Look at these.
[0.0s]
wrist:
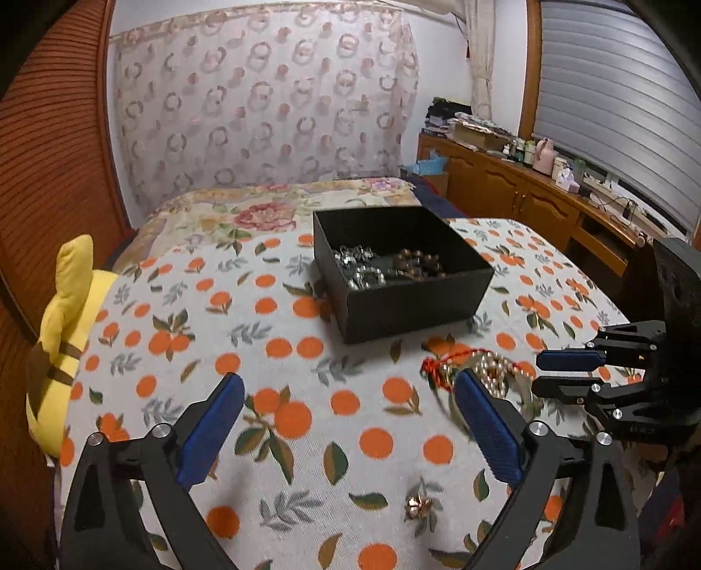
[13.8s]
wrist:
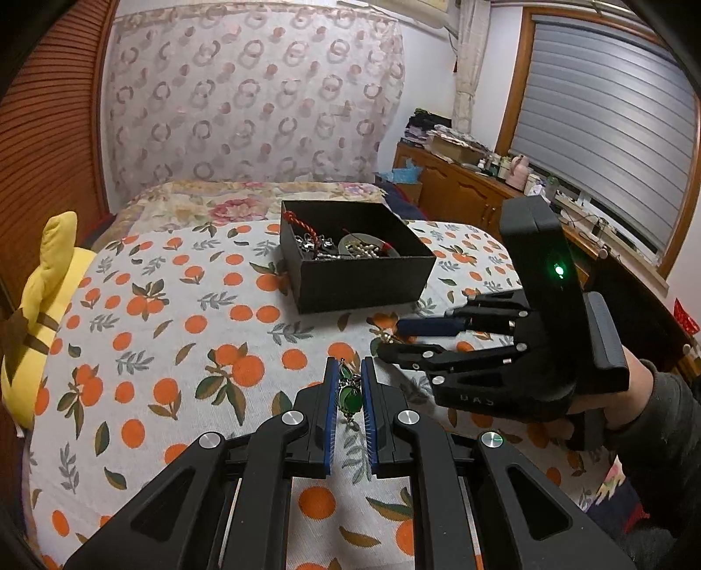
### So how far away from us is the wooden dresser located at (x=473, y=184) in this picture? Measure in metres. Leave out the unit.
1.474

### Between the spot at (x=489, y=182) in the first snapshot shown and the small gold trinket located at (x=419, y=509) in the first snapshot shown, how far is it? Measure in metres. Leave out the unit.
1.783

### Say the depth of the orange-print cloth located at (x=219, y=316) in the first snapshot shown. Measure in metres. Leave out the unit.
0.221

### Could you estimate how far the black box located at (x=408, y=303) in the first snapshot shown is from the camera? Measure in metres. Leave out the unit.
0.191

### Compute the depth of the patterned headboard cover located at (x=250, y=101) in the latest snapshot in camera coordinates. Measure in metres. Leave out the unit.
1.441

